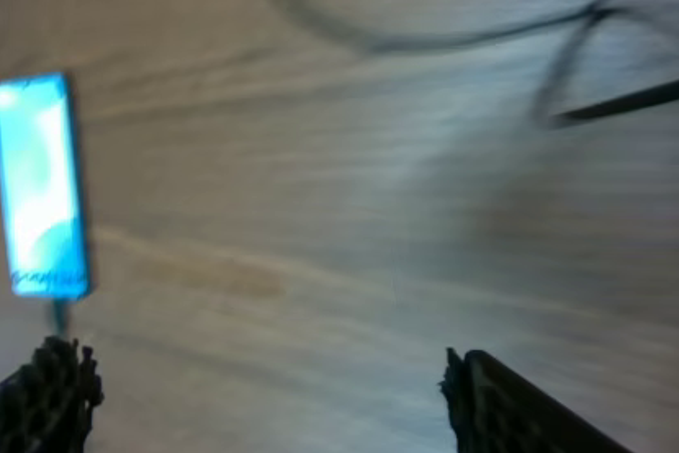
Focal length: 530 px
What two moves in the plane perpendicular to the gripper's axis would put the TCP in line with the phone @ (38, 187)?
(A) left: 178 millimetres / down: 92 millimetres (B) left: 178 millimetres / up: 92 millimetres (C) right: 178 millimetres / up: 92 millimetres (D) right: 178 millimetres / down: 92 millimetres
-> (A) left: 178 millimetres / down: 92 millimetres
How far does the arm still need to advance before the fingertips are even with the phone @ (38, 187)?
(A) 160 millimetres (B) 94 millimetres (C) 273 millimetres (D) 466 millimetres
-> (C) 273 millimetres
